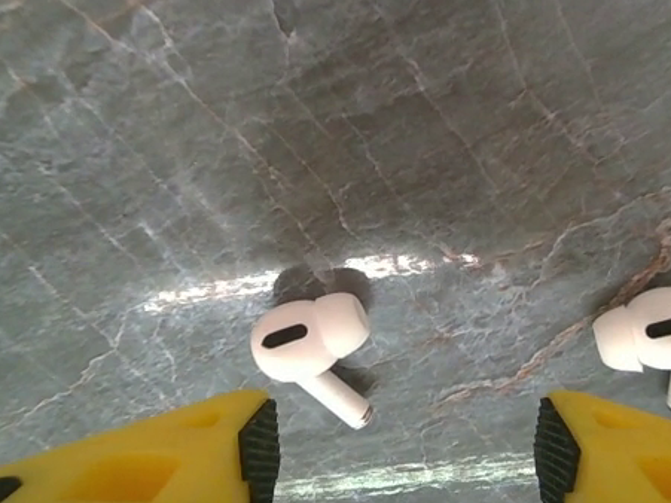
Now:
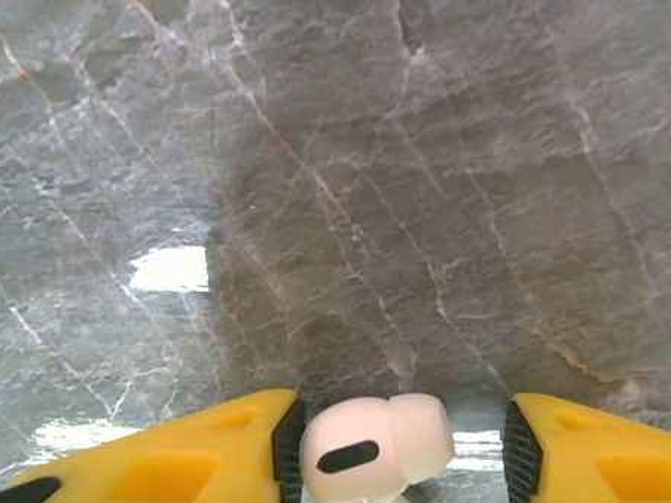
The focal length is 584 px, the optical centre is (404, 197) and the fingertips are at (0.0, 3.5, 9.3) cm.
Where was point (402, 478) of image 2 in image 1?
[330, 354]
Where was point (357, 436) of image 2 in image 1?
[291, 322]
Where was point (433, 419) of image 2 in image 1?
[352, 311]
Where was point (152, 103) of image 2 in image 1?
[115, 95]
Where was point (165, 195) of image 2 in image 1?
[133, 163]
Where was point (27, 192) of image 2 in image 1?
[34, 174]
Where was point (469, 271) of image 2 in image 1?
[358, 191]
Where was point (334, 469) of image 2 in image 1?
[273, 345]
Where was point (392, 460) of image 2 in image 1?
[320, 341]
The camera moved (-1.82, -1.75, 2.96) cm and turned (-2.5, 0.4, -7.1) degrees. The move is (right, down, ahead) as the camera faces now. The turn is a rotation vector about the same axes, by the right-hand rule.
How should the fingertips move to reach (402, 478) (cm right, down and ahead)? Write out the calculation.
In image 1: (330, 354)
Lens distortion: small
Corrected for the turn = (330, 354) rotated by (2.5, -0.4, 7.1) degrees = (310, 317)
Disparity in y = 317 - 478 = -161 px
Pixels from centre = 317 - 197 = 120 px
Depth = (focal length × move down - pixels from centre × move ahead) / disparity = (584 × (-1.75) - 120 × 2.96) / (-161) = (-1022 - 355.2) / (-161) = -1377.2 / (-161) = 8.6 cm
Right of the camera = (x - centre x) × depth / focal length = (402 - 404) × 8.6 / 584 = 0.0 cm
Down from the camera = (y - centre y) × depth / focal length = (478 - 197) × 8.6 / 584 = 4.1 cm
Offset = (right, down, depth) - fingertips = (0.0, 4.1, 8.6) - (0.0, 3.5, 9.3) = (0.0, 0.6, -0.7) cm
Between the fingers? yes
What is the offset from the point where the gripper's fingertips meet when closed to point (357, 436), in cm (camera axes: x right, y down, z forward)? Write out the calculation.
In image 1: (291, 322)
Lens distortion: small
Corrected for the turn = (291, 322) rotated by (2.5, -0.4, 7.1) degrees = (275, 281)
Disparity in y = 281 - 436 = -155 px
Pixels from centre = 281 - 197 = 84 px
Depth = (focal length × move down - pixels from centre × move ahead) / disparity = (584 × (-1.75) - 84 × 2.96) / (-155) = (-1022 - 248.64) / (-155) = -1270.64 / (-155) = 8.2 cm
Right of the camera = (x - centre x) × depth / focal length = (357 - 404) × 8.2 / 584 = -0.7 cm
Down from the camera = (y - centre y) × depth / focal length = (436 - 197) × 8.2 / 584 = 3.4 cm
Offset = (right, down, depth) - fingertips = (-0.7, 3.4, 8.2) - (0.0, 3.5, 9.3) = (-0.7, -0.1, -1.1) cm
Between the fingers? yes
